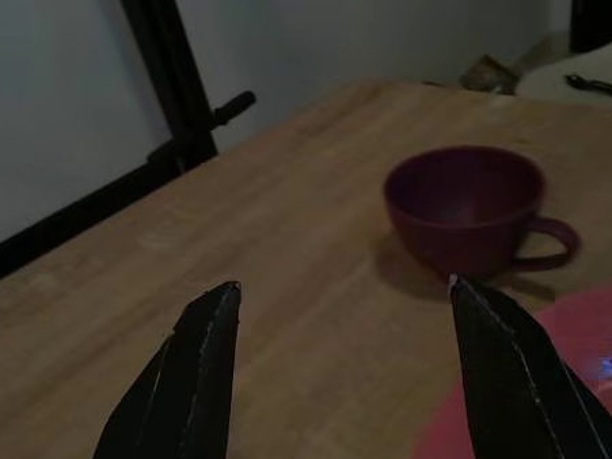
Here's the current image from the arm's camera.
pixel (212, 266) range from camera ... 44.7 centimeters
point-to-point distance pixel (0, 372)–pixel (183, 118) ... 61.1 centimeters
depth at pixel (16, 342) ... 42.0 centimeters
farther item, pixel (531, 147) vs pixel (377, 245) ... pixel (531, 147)
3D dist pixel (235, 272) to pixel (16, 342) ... 17.5 centimeters
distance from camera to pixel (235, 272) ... 43.3 centimeters
